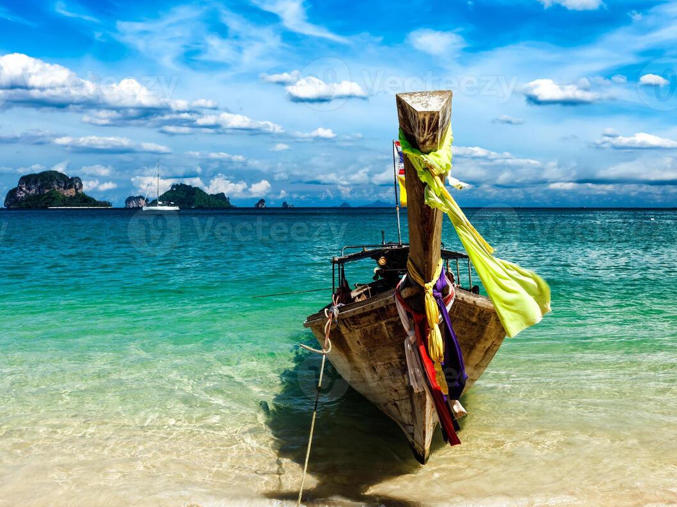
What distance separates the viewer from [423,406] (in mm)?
6715

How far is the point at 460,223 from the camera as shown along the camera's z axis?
5694mm

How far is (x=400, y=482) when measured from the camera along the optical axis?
7.01m

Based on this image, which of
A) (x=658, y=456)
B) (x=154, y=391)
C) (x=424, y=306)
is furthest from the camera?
(x=154, y=391)

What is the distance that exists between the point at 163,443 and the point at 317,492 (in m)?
2.75

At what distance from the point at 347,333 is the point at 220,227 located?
74.1 metres

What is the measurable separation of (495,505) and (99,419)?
6365 millimetres

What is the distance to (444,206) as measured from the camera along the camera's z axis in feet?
18.1

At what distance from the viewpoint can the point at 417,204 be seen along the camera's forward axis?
5.80 m

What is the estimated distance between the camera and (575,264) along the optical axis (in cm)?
2932

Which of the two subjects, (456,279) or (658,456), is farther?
(456,279)

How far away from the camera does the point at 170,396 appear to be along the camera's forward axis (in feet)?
32.9

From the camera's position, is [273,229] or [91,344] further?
[273,229]

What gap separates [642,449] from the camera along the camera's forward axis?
7.87 meters

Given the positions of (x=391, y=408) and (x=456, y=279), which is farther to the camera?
(x=456, y=279)

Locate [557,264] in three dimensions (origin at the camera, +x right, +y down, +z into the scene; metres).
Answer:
(11.63, 0.62, 29.28)

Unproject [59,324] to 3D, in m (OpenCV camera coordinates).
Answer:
(-8.12, 2.09, 15.38)

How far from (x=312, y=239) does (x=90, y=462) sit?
149 ft

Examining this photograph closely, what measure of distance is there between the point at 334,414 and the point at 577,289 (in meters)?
15.1

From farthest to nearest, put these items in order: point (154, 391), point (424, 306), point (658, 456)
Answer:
point (154, 391), point (658, 456), point (424, 306)

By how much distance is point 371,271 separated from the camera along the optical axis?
89.9 feet

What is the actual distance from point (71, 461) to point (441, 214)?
20.1 ft

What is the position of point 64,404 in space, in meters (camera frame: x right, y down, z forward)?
(-4.98, 2.74, 9.60)
